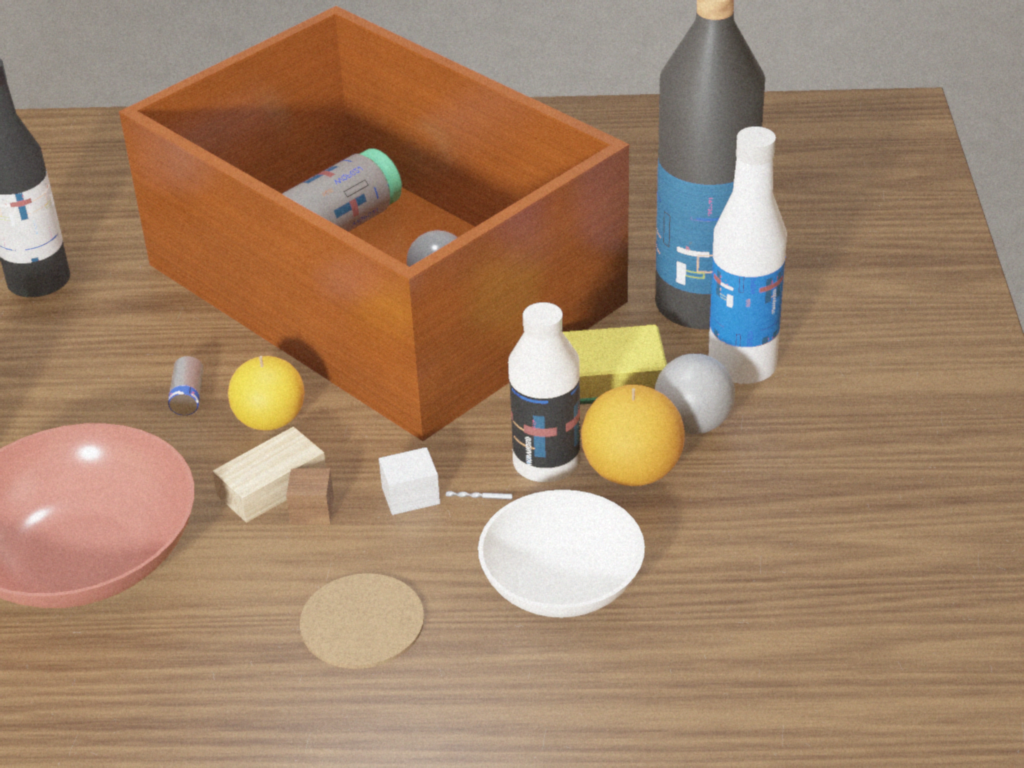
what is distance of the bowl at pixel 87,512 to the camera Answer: 1.47 m
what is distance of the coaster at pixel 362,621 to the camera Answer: 1.37 m
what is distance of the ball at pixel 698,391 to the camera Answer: 1.48 m
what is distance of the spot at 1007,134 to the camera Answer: 3.33 m
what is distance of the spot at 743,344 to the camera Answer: 1.55 m
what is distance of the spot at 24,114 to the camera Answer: 1.97 m
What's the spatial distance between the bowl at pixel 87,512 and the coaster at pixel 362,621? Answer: 0.26 m
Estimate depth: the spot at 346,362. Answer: 1.56 m
